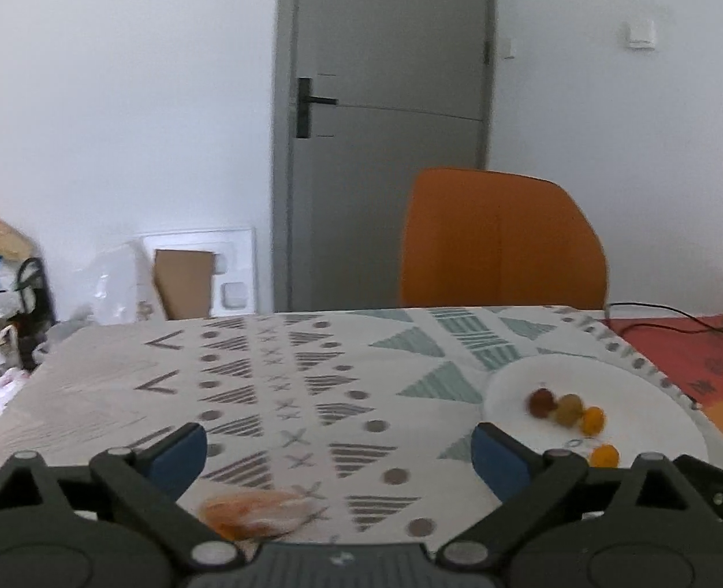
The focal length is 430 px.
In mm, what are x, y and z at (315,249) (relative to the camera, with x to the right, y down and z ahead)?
(-186, -183, 1740)

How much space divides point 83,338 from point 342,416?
0.333m

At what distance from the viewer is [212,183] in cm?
155.8

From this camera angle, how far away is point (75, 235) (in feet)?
4.851

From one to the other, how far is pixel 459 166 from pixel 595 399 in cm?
155.1

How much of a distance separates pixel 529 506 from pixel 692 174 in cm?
109.8

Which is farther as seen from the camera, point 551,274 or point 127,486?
point 551,274

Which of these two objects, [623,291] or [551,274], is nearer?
[551,274]

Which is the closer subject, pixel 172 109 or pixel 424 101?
pixel 172 109

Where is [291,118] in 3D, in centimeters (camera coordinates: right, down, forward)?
(-25.9, -67.3, 152.8)

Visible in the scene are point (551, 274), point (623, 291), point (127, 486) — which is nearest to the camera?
point (127, 486)

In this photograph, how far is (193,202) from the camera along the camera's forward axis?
1566 mm

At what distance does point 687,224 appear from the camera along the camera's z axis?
0.817m

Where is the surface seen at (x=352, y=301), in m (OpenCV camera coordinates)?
(-0.038, 0.031, 1.852)

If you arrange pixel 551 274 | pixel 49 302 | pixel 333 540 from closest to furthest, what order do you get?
pixel 333 540 → pixel 551 274 → pixel 49 302

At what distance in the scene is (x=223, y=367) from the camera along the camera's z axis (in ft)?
1.305

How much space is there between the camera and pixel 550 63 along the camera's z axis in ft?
4.100

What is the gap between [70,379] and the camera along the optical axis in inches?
13.88

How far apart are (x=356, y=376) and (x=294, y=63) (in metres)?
1.439

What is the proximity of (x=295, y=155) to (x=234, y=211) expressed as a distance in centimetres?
32.2

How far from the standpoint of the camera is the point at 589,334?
508mm

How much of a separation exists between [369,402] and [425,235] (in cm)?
44.1

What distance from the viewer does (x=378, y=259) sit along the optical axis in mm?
1811
